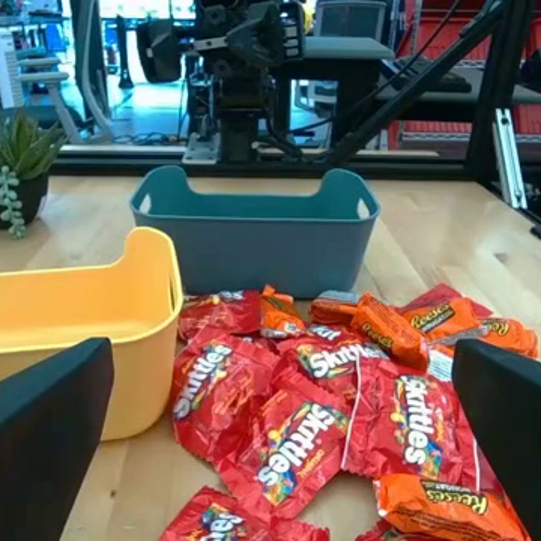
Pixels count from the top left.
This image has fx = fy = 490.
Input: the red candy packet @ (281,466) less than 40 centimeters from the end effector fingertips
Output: Yes.
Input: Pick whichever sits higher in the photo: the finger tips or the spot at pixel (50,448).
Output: The finger tips.
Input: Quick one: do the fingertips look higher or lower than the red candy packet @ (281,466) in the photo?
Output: Higher.
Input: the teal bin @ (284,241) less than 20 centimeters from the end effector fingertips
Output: No.
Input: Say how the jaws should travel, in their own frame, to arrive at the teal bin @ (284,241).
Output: 1.7 centimeters right, 4.7 centimeters down and 26.5 centimeters forward.
